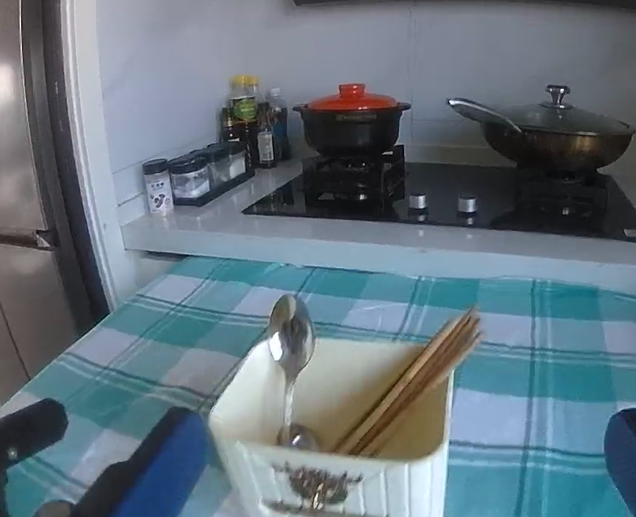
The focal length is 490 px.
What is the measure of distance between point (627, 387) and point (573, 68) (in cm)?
87.3

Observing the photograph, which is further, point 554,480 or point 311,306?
point 311,306

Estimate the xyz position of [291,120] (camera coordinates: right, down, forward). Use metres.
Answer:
(-0.082, -0.382, 1.317)

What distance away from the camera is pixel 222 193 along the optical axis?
1080 millimetres

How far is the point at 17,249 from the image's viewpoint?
41.69 inches

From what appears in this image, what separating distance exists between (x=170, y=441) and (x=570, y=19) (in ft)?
4.018

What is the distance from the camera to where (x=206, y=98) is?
116.8 cm

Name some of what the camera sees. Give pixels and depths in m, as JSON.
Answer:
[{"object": "teal checked tablecloth", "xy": [568, 390], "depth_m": 0.458}]

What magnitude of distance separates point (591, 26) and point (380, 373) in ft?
3.426

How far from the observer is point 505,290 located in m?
0.669

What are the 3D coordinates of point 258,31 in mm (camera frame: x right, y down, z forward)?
(-189, -638, 1260)

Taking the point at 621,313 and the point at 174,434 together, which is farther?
the point at 621,313

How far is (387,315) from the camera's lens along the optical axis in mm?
645

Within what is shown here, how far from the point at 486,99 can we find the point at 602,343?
2.572ft

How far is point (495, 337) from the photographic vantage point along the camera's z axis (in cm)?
57.0

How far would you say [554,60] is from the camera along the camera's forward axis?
1007 millimetres

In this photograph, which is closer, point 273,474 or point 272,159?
point 273,474

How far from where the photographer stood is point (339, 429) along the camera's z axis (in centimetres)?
42.2
